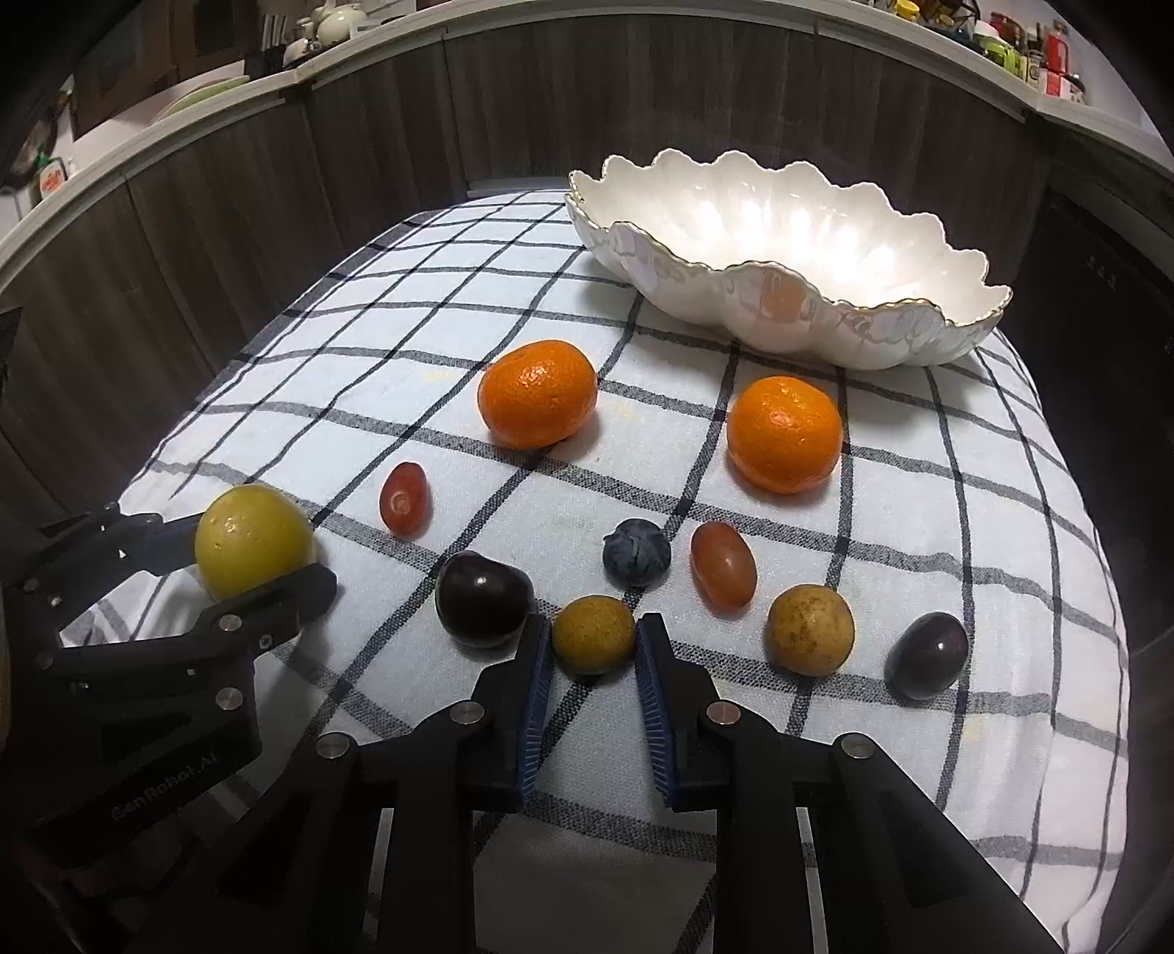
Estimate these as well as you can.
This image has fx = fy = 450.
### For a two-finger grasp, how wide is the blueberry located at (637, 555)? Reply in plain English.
The width of the blueberry located at (637, 555) is 2.1 cm.

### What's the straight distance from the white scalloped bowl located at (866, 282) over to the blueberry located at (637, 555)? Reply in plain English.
The white scalloped bowl located at (866, 282) and the blueberry located at (637, 555) sit about 29.4 cm from each other.

